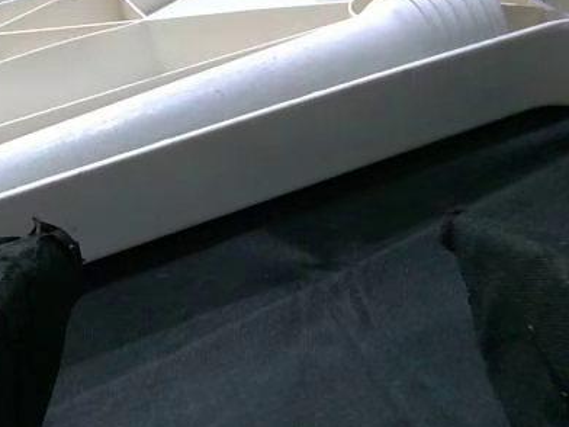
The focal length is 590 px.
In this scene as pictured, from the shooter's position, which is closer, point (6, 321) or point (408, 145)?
point (6, 321)

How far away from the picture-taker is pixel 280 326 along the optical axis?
0.160m

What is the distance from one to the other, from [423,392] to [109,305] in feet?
0.294

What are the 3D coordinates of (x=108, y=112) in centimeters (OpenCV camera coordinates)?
(-5.3, -3.0, 17.1)

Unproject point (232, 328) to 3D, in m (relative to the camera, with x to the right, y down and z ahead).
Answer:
(-0.014, 0.031, 0.161)

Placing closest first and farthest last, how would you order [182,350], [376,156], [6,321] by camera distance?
[6,321] → [182,350] → [376,156]

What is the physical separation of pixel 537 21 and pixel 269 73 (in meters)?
0.096

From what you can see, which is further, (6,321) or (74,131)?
(74,131)

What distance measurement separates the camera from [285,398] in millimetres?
143

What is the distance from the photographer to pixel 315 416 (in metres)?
0.139

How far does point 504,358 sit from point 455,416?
0.053 meters

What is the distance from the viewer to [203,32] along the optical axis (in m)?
0.260

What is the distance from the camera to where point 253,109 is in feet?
0.581

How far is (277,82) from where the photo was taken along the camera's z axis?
7.07 inches

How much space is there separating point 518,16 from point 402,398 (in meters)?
0.140

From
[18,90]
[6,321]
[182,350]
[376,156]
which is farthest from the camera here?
[18,90]

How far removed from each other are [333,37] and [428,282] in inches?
3.25

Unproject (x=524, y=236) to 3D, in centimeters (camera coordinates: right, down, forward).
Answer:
(3.3, 0.3, 8.6)

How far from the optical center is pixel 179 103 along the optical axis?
17.4cm

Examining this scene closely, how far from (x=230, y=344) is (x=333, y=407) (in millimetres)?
33

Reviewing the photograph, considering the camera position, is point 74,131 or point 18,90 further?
point 18,90

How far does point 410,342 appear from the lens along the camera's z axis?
5.92 inches

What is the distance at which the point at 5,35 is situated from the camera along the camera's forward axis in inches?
10.35
